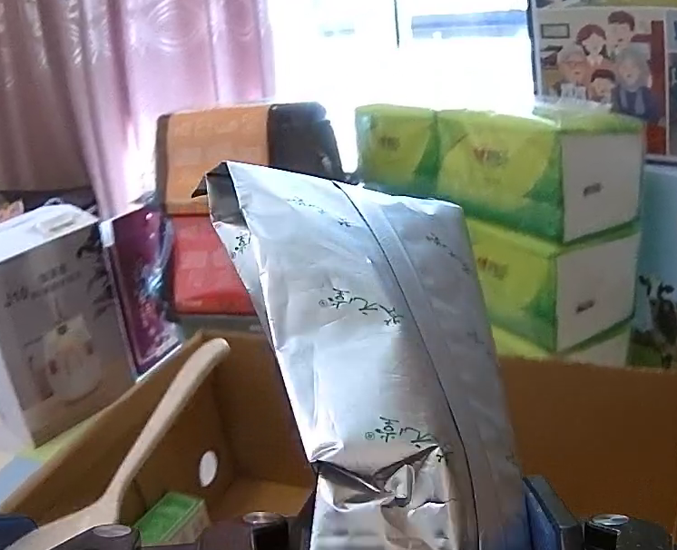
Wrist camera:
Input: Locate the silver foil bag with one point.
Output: (x=386, y=389)
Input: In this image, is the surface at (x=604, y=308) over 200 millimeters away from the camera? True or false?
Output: true
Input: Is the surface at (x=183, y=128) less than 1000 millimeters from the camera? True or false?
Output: true
